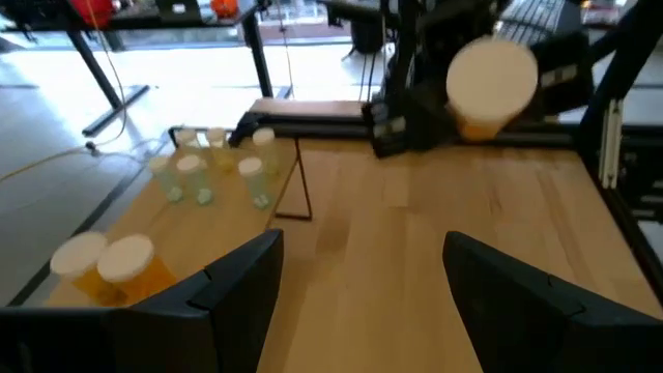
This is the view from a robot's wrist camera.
Taking the point where the gripper's fingers meet when closed as the origin, give the x, y, z location of the bottle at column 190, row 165 in meters along the camera axes, x forward, y left, z up.
[0.276, 0.176, 0.048]
